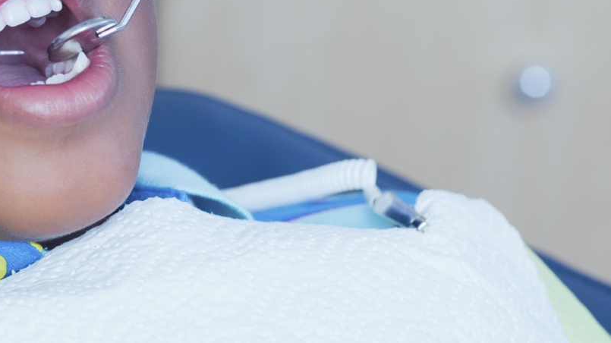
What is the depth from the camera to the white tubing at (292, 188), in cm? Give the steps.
Edge pixels: (223, 191), (376, 178)
Real span parallel to the image plane ≈ 4.4 cm
Span in the image = √((376 - 223)² + (191 - 178)²) = 154 px
Focal length ≈ 2740 px
Distance = focal length · real span / span in the image = 2740 · 4.4 / 154 = 78.3 cm
